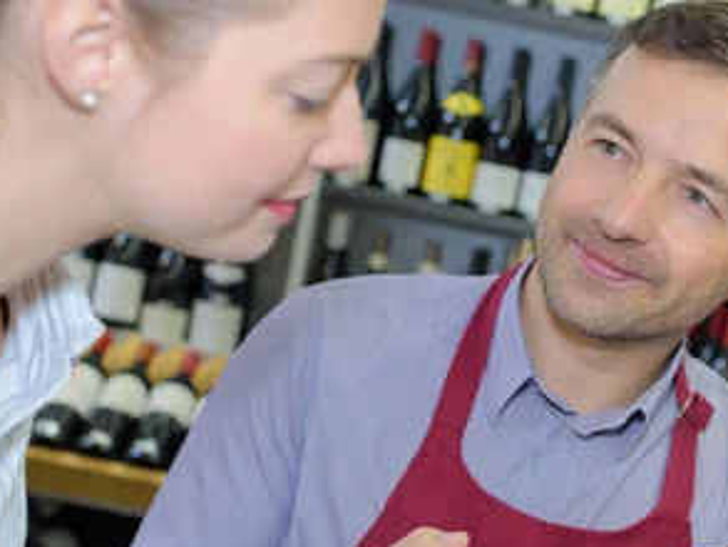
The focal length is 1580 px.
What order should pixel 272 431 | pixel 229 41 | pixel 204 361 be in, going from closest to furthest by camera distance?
1. pixel 229 41
2. pixel 272 431
3. pixel 204 361

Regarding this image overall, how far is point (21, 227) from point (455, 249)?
3.03 meters

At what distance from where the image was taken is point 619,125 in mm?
1552

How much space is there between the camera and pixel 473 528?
145 centimetres

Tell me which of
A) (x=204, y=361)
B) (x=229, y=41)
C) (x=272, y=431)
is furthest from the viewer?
(x=204, y=361)

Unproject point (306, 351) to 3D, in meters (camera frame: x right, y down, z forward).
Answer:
(-0.06, 0.08, 1.54)

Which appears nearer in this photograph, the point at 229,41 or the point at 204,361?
the point at 229,41

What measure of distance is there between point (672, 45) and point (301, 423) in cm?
52

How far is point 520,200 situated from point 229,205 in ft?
8.93

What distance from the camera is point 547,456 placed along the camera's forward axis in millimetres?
1540

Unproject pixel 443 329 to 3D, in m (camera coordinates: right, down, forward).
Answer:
(0.08, 0.06, 1.58)

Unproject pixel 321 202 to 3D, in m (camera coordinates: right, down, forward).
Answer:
(-0.10, -0.16, 3.73)

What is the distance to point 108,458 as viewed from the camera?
3.21 meters

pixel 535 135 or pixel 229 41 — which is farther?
pixel 535 135

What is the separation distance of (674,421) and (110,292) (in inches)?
86.6

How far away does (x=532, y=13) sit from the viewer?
3.52m

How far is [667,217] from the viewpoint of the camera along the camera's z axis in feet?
5.09

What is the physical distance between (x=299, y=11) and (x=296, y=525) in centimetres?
70

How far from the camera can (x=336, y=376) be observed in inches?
59.9

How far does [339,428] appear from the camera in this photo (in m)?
1.50

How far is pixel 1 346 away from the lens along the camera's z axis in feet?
3.55

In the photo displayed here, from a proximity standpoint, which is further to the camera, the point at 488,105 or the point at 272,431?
the point at 488,105

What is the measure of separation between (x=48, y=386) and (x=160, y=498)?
467 mm
